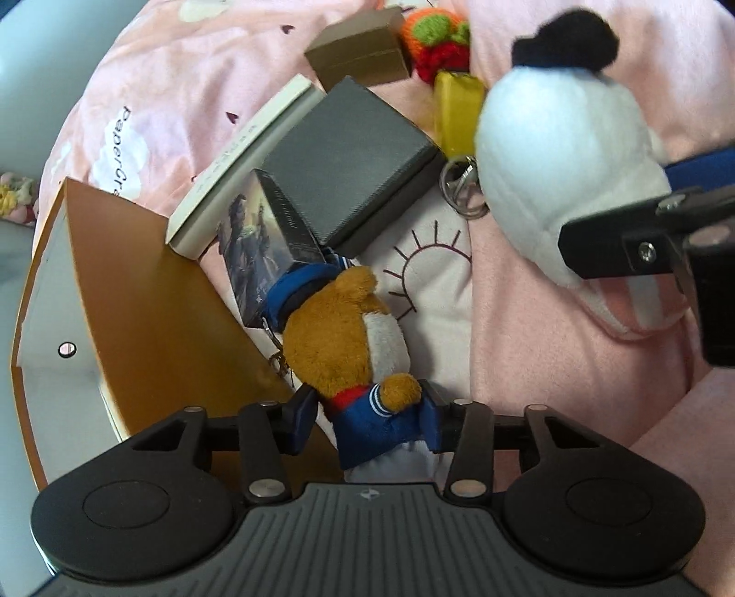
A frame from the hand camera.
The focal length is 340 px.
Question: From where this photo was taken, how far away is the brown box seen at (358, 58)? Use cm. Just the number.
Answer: 16.6

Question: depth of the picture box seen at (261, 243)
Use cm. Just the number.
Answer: 16.8

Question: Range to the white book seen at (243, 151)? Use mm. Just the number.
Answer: 194

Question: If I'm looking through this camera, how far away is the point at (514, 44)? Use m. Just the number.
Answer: 0.078

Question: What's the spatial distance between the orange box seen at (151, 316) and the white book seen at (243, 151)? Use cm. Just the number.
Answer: 11.7

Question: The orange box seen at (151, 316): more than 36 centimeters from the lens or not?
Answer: no

